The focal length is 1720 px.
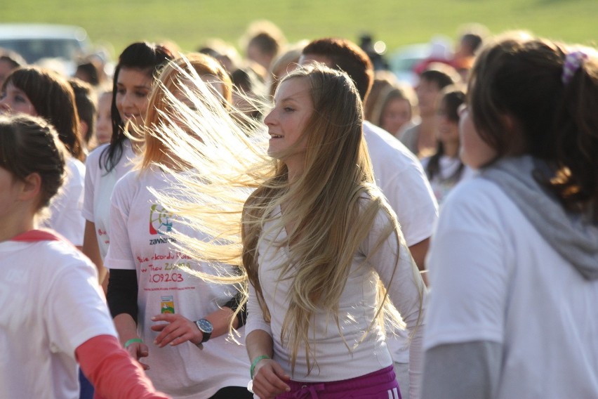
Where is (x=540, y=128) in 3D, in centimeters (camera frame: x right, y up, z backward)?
(54, 16, -387)

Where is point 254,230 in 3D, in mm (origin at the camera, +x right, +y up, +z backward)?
(-165, -116, -6375)

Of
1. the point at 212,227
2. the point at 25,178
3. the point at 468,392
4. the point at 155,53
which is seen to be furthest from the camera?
the point at 155,53

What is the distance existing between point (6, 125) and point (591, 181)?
2217 mm

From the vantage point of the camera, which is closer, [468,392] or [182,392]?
[468,392]

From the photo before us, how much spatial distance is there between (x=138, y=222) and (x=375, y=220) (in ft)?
5.39

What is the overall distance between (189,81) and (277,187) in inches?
50.1

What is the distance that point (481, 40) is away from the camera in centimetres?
2633

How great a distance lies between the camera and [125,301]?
711cm

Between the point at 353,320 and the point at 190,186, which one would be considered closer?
the point at 353,320

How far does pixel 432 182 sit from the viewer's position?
45.0 ft

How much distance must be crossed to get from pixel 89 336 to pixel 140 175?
2.69 metres

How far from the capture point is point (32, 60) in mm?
38031

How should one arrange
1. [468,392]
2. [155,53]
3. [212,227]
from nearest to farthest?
[468,392] < [212,227] < [155,53]

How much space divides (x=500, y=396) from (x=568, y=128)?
2.01 ft

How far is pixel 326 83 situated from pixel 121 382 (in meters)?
2.02

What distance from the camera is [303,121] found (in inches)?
239

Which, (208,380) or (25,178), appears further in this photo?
(208,380)

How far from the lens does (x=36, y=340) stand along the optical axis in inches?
192

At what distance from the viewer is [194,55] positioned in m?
8.02

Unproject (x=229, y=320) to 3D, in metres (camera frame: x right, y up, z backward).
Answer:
(-0.28, -0.49, -7.01)

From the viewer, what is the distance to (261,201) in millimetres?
6543

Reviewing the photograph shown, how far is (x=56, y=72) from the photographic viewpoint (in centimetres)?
1086
